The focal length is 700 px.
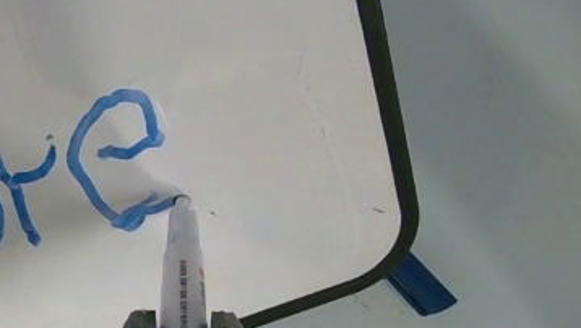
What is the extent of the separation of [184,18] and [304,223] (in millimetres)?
82

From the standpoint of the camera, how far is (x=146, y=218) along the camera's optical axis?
8.58 inches

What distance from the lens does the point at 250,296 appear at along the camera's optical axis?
247 mm

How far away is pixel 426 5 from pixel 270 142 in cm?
13.4

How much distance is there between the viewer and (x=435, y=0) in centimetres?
31.9

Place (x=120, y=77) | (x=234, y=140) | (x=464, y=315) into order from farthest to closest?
1. (x=464, y=315)
2. (x=234, y=140)
3. (x=120, y=77)

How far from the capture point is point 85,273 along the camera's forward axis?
0.222 metres

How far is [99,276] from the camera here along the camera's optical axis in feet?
0.735

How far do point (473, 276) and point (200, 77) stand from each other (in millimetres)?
152

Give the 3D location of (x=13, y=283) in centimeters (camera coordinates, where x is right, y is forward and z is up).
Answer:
(-9.0, 21.5, -3.8)

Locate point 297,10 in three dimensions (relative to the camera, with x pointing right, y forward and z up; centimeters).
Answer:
(0.1, 19.8, 4.1)

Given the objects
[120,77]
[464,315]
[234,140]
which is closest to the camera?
[120,77]

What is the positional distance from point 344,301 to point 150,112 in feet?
0.412

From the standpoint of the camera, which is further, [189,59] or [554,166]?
[554,166]

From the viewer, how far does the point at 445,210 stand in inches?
11.68

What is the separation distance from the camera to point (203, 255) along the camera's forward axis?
232 mm

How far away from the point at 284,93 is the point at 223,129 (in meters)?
0.021

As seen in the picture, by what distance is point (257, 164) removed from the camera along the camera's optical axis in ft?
0.720

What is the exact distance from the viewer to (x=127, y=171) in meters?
0.207

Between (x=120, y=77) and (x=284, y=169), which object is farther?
(x=284, y=169)

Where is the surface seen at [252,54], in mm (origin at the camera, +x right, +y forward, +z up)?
(-12, 201, 30)

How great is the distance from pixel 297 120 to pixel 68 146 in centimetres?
6.9

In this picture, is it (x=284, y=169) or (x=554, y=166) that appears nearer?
(x=284, y=169)
